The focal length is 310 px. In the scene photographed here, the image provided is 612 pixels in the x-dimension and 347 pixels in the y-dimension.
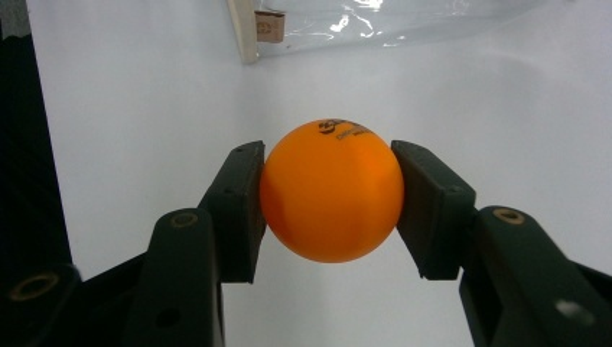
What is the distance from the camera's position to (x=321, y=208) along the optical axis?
8.5 cm

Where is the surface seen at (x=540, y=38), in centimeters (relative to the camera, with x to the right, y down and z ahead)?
(17.5, -10.0, 23.2)

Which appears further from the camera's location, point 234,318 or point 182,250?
point 234,318

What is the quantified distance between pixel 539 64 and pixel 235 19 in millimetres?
221

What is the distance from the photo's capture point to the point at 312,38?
0.238m

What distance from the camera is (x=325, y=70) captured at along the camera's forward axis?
9.39 inches

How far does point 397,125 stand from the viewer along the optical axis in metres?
0.238

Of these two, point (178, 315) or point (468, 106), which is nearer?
point (178, 315)

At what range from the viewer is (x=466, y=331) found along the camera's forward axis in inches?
9.48

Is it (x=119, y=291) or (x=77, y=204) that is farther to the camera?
(x=77, y=204)

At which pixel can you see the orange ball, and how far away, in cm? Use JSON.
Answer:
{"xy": [329, 190], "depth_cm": 8.5}

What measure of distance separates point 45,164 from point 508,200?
0.456 meters

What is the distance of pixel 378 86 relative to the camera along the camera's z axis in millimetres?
238

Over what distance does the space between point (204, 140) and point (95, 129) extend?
8.7 cm

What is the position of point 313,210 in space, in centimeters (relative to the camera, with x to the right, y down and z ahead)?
(0.2, 1.0, 8.5)

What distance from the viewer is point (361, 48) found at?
0.237m

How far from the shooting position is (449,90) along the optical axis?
236 millimetres

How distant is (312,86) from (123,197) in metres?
0.172
